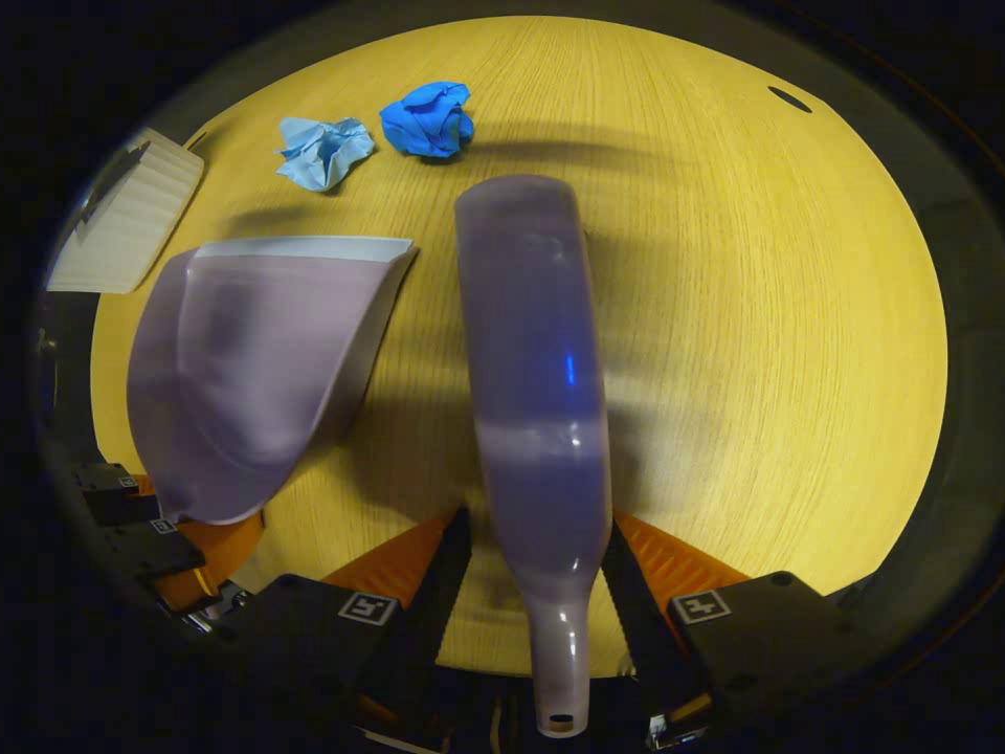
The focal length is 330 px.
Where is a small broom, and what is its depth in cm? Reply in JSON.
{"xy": [534, 377], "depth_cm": 9.4}
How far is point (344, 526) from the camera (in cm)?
14.1
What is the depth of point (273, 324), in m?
0.123
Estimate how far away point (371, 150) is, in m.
0.117
